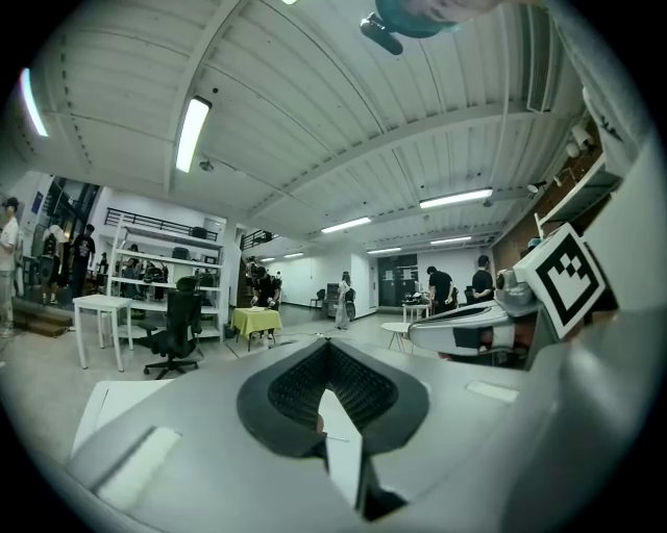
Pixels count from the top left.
Q: How far is the spot at pixel (391, 144) from where the picture was taken? Round it. Spell it out.
A: one hundred forty-seven centimetres
Q: the depth at the spot at pixel (368, 280)? Round it. Spell it out.
A: six hundred nine centimetres
Q: I want to know how far the spot at pixel (243, 328) is from the camera. Round it. Spell it out.
A: two hundred twenty-three centimetres
Q: What's the depth to the spot at pixel (460, 168)? Round it. Spell it out.
A: one hundred eighty-two centimetres
Q: Find out if the spot at pixel (424, 261) is farther than 1000 centimetres from the camera
Write 1 for yes and 0 for no.
A: 0
Q: What distance separates the spot at pixel (196, 307) from the camera? Round it. Spell it out.
A: one hundred forty-six centimetres
Q: What's the depth to the spot at pixel (219, 278)? Round it. Spell it out.
A: two hundred seventy-nine centimetres
